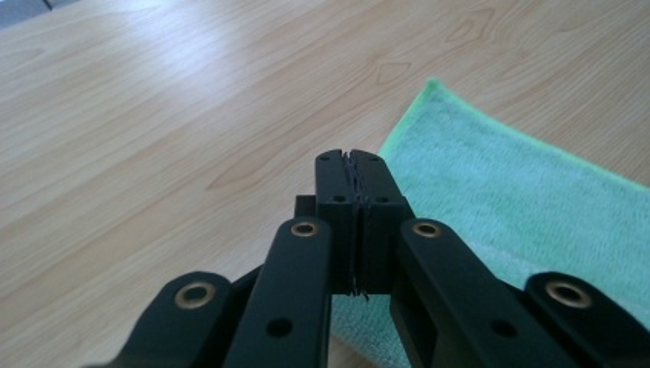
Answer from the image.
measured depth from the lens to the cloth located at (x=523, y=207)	0.174 meters
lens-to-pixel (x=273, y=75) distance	0.219 meters
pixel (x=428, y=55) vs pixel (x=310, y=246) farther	Pixel (x=428, y=55)
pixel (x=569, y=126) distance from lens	0.203 meters
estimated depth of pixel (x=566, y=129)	0.201 meters
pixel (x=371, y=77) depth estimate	0.220 meters
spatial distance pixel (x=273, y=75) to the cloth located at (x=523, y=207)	0.168 meters
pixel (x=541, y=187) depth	0.180 meters
